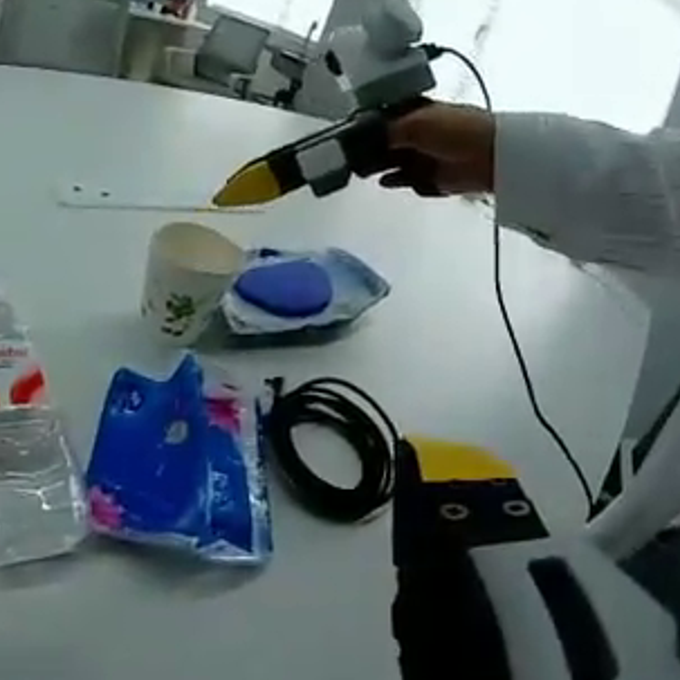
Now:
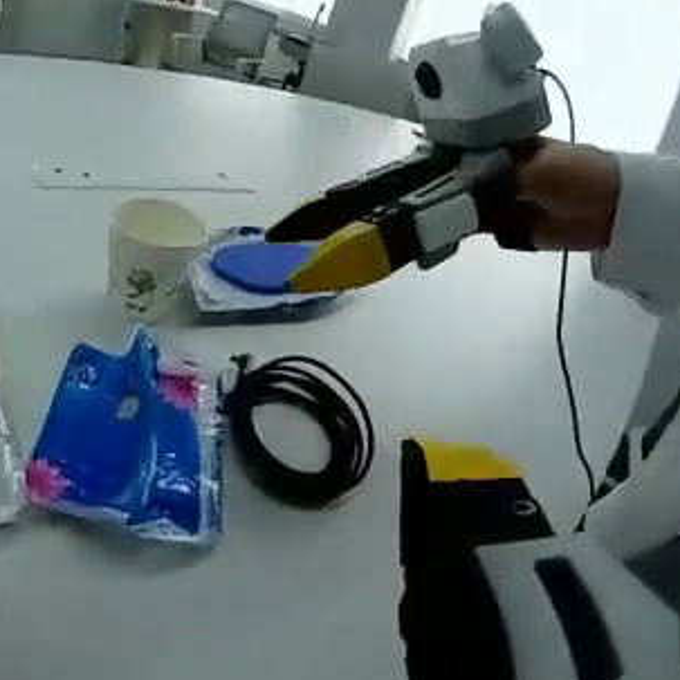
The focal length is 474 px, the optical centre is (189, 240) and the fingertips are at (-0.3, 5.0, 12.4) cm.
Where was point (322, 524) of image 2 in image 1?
[358, 539]
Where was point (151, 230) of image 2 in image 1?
[191, 255]
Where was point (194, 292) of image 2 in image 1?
[226, 316]
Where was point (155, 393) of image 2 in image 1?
[204, 418]
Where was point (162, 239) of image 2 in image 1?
[203, 264]
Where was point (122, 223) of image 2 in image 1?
[162, 248]
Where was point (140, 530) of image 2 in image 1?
[204, 553]
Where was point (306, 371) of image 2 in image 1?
[337, 392]
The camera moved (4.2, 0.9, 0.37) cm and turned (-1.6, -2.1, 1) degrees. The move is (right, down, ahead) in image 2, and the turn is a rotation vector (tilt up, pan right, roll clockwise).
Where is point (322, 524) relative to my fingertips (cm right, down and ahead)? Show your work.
In image 1: (358, 539)
Lens distortion: too large to triangulate
Depth ≈ 25.0 cm
Right of the camera ≈ 8.3 cm
Down from the camera ≈ 17.7 cm
From the fingertips = (right, down, depth) - fingertips = (8.3, 17.7, 25.0) - (-0.3, 5.0, 12.4) = (8.6, 12.7, 12.6) cm
Between the fingers? no
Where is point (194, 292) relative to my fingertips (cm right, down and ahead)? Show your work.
In image 1: (226, 316)
Lens distortion: small
With the camera's turn undone = (226, 316) rotated by (1.6, 2.1, -1) degrees = (245, 302)
Shift in x = 245 - 194 = 51 px
Pixels from centre = 245 - 189 = 56 px
Depth = (focal length · move right - pixels from centre · move ahead) / shift = (474 · 4.2 - 56 · 0.37) / 51 = (1990.8 - 20.72) / 51 = 1970.08 / 51 = 38.6 cm
Right of the camera = (x - centre x) · depth / focal length = (194 - 189) · 38.6 / 474 = 0.4 cm
Down from the camera = (y - centre y) · depth / focal length = (292 - 240) · 38.6 / 474 = 4.2 cm
From the fingertips = (right, down, depth) - fingertips = (0.4, 4.2, 38.6) - (-0.3, 5.0, 12.4) = (0.7, -0.8, 26.2) cm
Between the fingers? no
